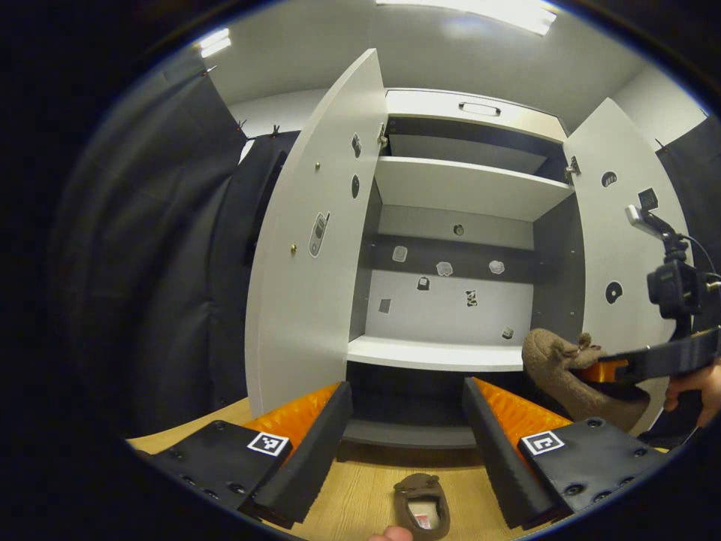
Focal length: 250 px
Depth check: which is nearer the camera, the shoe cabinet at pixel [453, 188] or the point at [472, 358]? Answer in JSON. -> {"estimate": "point at [472, 358]"}
